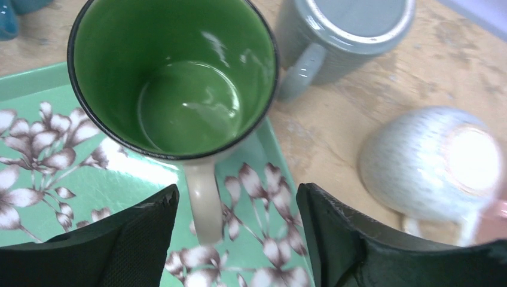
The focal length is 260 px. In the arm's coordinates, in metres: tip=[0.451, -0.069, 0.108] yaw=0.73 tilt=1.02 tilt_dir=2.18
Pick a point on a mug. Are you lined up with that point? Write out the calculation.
Mug: pixel (333, 34)
Where the gripper would land, going straight down: (230, 190)
Offset right in the picture: about 0.061 m
Offset up in the picture: about 0.107 m
Picture right, in the arm's axes = (cos(yaw), sin(yaw)) = (cos(0.73), sin(0.73)) = (0.745, 0.667)
Picture up, in the arm's axes = (-sin(yaw), cos(yaw)) = (-0.667, 0.745)
Move = offset right * picture right + offset up * picture up = 0.061 * (0.745, 0.667) + 0.107 * (-0.667, 0.745) = (-0.026, 0.120) m
Target = tip + move = (0.451, -0.069) + (-0.026, 0.120) = (0.425, 0.051) m
Distance to move = sqrt((-0.026)^2 + 0.120^2) = 0.123 m
Lined up (within 0.02 m)? 0.123 >= 0.02, so no
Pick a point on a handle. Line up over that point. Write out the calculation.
Handle: pixel (199, 173)
Where the gripper would land, going straight down: (230, 190)
Offset right in the picture: about -0.025 m
Offset up in the picture: about 0.009 m
Picture right, in the arm's axes = (cos(yaw), sin(yaw)) = (cos(0.73), sin(0.73)) = (0.745, 0.667)
Picture up, in the arm's axes = (-sin(yaw), cos(yaw)) = (-0.667, 0.745)
Move = offset right * picture right + offset up * picture up = -0.025 * (0.745, 0.667) + 0.009 * (-0.667, 0.745) = (-0.025, -0.010) m
Target = tip + move = (0.451, -0.069) + (-0.025, -0.010) = (0.426, -0.079) m
Distance to move = sqrt((-0.025)^2 + (-0.010)^2) = 0.027 m
Lined up to begin with (within 0.02 m)? 0.027 >= 0.02, so no
